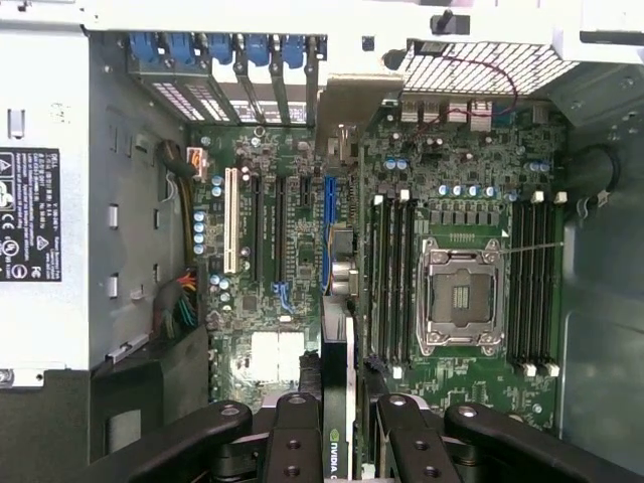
Say the depth of the gpu @ x=342, y=404.
(a) 21.1 cm
(b) 54.7 cm
(c) 33.9 cm
(d) 13.1 cm
-> d
Looking at this photo, what's the depth of the CPU socket @ x=462, y=296?
(a) 34.2 cm
(b) 20.9 cm
-> a
Which one is more in the foreground, point x=548, y=69 or point x=386, y=423?
(a) point x=548, y=69
(b) point x=386, y=423
-> b
Given point x=205, y=184 and point x=104, y=293, return the one closer to the camera.
(a) point x=104, y=293
(b) point x=205, y=184
-> a
Depth estimate for point x=35, y=213, please.
(a) 18.9 cm
(b) 7.2 cm
(c) 11.7 cm
(d) 30.6 cm
-> a
If I'm looking through this camera, how far away is point x=565, y=47?
(a) 45.0 cm
(b) 20.5 cm
(c) 9.4 cm
-> b
i need the depth for point x=219, y=48
(a) 13.4 cm
(b) 21.4 cm
-> b
